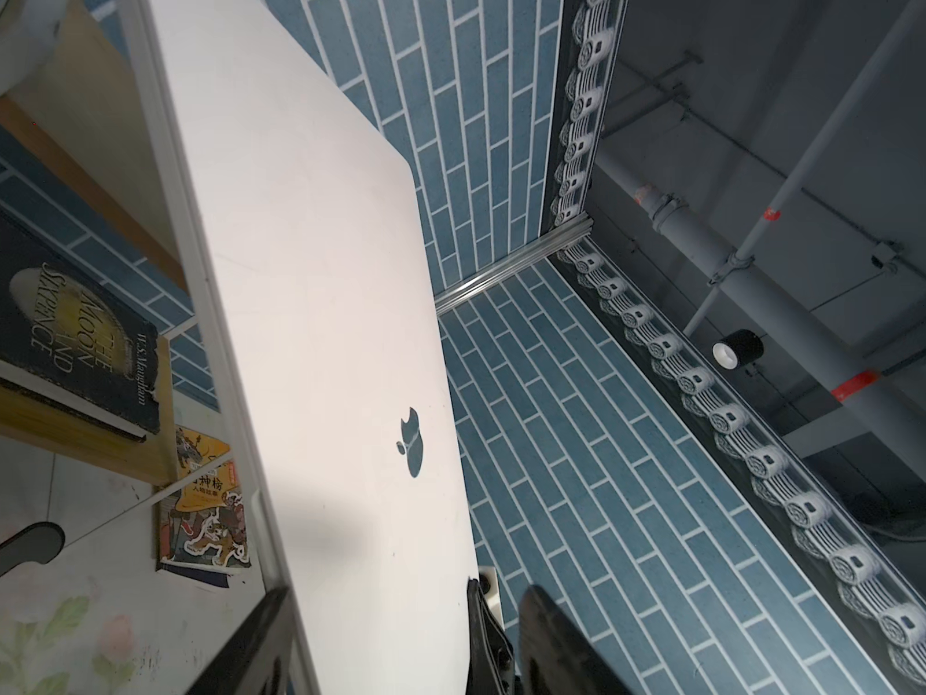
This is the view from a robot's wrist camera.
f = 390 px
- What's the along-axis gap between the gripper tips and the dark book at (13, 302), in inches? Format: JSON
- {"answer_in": 9.0}
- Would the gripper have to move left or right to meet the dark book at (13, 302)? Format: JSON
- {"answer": "left"}
